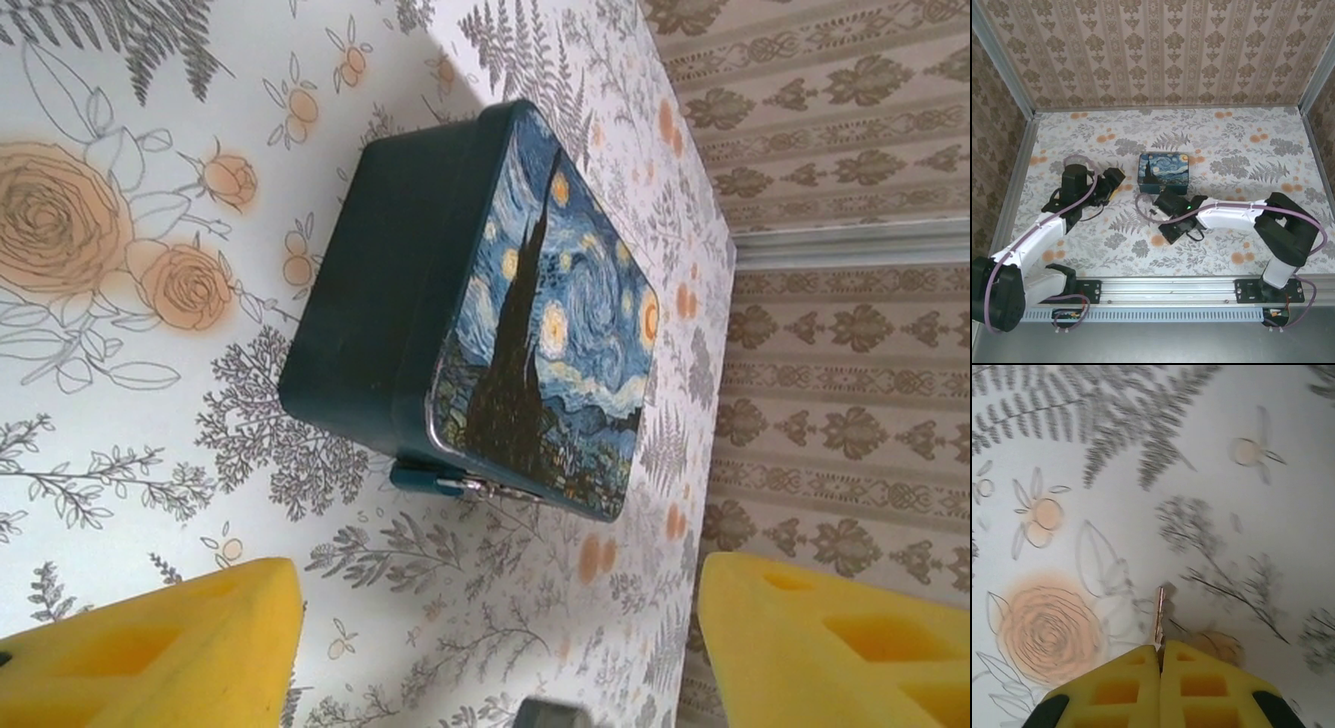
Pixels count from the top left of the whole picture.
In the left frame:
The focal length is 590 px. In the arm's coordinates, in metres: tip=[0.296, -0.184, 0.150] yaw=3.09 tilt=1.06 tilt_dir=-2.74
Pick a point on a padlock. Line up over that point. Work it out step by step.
Padlock: pixel (437, 478)
Spot straight below the gripper: (98, 476)
Gap right in the picture ≈ 0.119 m
Gap up in the picture ≈ -0.024 m
Picture right, in the arm's axes = (cos(yaw), sin(yaw)) = (cos(3.09), sin(3.09)) = (-0.999, 0.052)
Picture up, in the arm's axes = (-sin(yaw), cos(yaw)) = (-0.052, -0.999)
Move = gap right × picture right + gap up × picture up = 0.119 × (-0.999, 0.052) + (-0.024) × (-0.052, -0.999) = (-0.118, 0.030) m
New position = tip + move = (0.296, -0.184) + (-0.118, 0.030) = (0.178, -0.154) m
Length of the move = √((-0.118)² + 0.030²) = 0.122 m
Lined up before moving (within 0.02 m)? 0.122 ≥ 0.02, so no
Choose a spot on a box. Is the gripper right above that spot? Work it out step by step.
Box: pixel (456, 303)
Spot straight below the gripper: (98, 476)
Gap right in the picture ≈ 0.071 m
Gap up in the picture ≈ 0.048 m
Picture right, in the arm's axes = (cos(yaw), sin(yaw)) = (cos(3.09), sin(3.09)) = (-0.999, 0.052)
Picture up, in the arm's axes = (-sin(yaw), cos(yaw)) = (-0.052, -0.999)
Move = gap right × picture right + gap up × picture up = 0.071 × (-0.999, 0.052) + 0.048 × (-0.052, -0.999) = (-0.073, -0.044) m
New position = tip + move = (0.296, -0.184) + (-0.073, -0.044) = (0.223, -0.228) m
Length of the move = √((-0.073)² + (-0.044)²) = 0.085 m
Lined up (within 0.02 m)? 0.085 ≥ 0.02, so no
